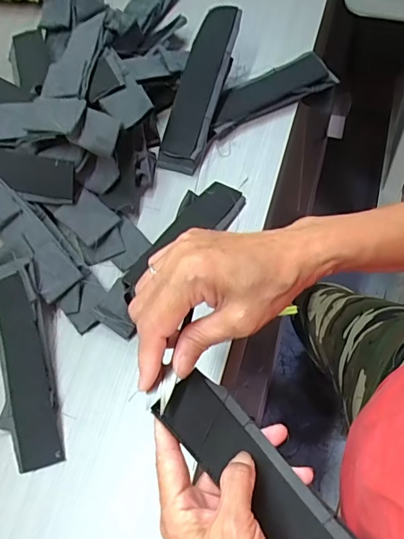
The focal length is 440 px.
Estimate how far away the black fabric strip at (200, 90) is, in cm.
49.7
